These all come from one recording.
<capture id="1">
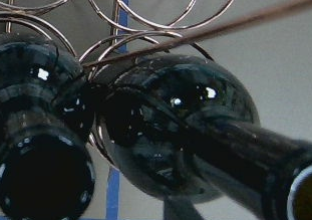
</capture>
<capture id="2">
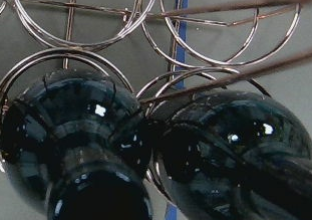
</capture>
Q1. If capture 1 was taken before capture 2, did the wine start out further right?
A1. No

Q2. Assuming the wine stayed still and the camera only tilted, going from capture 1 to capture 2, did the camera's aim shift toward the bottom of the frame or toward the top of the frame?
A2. Toward the top of the frame

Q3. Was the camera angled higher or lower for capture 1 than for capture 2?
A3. Lower

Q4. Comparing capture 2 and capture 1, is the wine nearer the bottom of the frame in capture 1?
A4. No

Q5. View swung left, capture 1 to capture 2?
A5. Yes

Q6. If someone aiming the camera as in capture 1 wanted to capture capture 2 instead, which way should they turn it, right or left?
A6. Left

